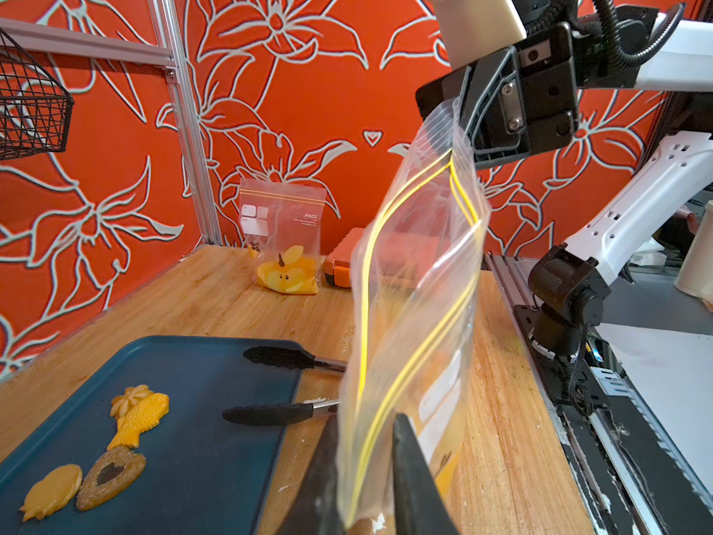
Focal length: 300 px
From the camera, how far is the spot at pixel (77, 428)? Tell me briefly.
36.3 cm from the camera.

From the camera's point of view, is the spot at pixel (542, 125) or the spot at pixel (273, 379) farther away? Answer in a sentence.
The spot at pixel (273, 379) lies farther out.

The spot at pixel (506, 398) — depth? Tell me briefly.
38.3 cm from the camera.

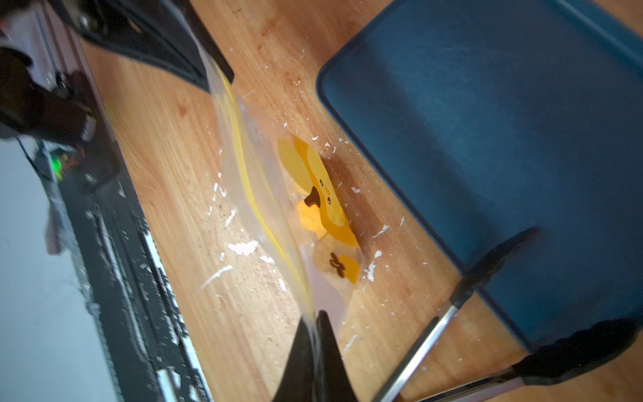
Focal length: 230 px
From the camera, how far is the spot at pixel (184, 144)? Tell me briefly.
32.3 cm from the camera.

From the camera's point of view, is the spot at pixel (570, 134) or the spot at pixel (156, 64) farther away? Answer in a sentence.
The spot at pixel (570, 134) lies farther out.

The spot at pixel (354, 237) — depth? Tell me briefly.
25.6 cm from the camera.

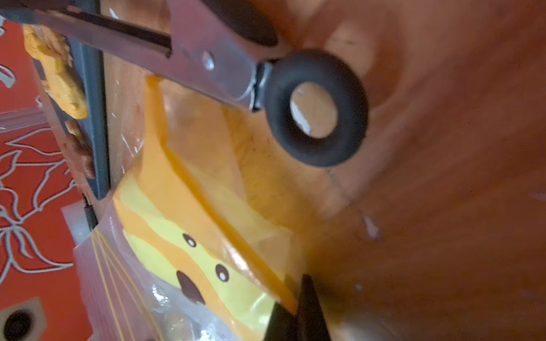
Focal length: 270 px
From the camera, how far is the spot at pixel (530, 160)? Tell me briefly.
4.1 cm from the camera.

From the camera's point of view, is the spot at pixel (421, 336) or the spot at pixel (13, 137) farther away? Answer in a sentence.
The spot at pixel (13, 137) lies farther out.

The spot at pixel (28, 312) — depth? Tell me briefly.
24.0 cm from the camera.

